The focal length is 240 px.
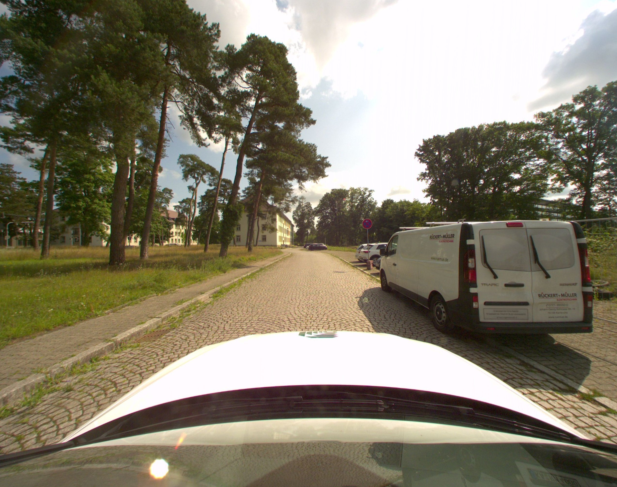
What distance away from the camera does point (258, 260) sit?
1996 centimetres

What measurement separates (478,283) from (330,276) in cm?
772

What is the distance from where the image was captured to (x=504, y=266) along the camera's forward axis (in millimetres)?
3430

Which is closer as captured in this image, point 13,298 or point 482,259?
point 482,259

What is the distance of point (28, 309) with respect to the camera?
16.9ft

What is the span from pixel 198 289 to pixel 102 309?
2.76 meters

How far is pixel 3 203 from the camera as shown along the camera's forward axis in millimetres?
50531

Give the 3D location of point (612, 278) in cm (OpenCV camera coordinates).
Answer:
(857, 98, 641)

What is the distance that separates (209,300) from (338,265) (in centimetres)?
1066

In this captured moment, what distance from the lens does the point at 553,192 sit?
1831 inches

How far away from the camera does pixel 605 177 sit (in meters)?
32.6

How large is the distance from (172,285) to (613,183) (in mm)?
53712

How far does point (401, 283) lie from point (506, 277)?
2.69 m

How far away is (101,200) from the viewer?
44.3 meters

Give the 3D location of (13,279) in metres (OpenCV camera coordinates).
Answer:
(-10.79, 1.30, 8.99)

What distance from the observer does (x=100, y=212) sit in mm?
39541

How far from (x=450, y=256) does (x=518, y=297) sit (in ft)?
3.37

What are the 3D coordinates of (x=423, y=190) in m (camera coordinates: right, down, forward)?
(32.48, -14.74, 65.52)

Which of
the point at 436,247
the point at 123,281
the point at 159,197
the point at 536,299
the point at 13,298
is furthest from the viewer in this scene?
the point at 159,197

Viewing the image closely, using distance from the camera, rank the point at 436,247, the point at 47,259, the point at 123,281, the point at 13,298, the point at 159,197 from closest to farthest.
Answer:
the point at 436,247 < the point at 13,298 < the point at 123,281 < the point at 47,259 < the point at 159,197

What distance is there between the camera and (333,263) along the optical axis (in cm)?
1821

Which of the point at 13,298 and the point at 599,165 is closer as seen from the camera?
the point at 13,298

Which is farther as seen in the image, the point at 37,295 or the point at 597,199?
the point at 597,199
